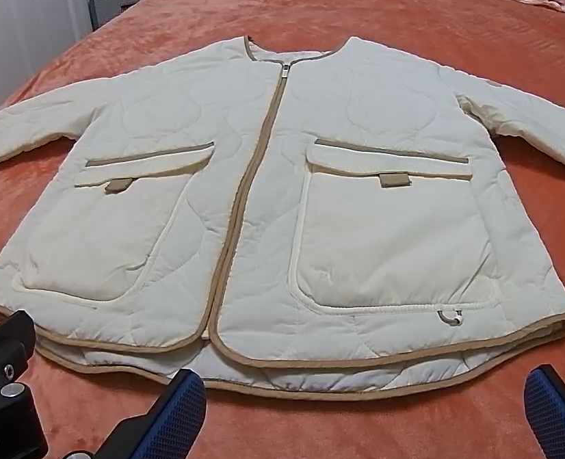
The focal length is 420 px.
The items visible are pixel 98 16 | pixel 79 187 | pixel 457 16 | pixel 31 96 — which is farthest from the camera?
pixel 98 16

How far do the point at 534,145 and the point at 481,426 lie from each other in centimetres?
35.4

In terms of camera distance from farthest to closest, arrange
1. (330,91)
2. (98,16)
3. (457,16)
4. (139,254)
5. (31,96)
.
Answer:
(98,16), (457,16), (31,96), (330,91), (139,254)

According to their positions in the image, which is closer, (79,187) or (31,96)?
(79,187)

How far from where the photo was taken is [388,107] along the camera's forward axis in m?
0.498

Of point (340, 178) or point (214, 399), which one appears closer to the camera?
point (214, 399)

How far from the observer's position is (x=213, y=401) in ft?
0.918

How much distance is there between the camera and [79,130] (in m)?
0.527

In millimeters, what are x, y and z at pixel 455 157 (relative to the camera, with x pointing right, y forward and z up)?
(178, 413, 78)

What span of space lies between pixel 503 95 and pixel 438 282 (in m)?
0.359

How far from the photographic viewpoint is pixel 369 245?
0.335 m

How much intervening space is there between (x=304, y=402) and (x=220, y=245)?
0.493 feet

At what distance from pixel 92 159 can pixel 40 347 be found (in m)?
0.243

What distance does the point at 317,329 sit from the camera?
0.290m

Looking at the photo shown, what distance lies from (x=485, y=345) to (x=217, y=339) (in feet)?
0.628

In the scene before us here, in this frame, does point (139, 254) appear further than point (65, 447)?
Yes

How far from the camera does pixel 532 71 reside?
0.659 meters

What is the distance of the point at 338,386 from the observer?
0.872 feet

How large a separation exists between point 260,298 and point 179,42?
0.696m

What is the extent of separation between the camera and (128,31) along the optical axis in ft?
3.063

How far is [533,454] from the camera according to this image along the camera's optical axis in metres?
0.219

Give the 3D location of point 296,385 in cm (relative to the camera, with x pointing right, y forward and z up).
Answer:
(0.7, 26.9, -10.3)

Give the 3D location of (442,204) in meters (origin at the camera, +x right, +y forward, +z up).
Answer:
(0.142, 0.362, 0.023)
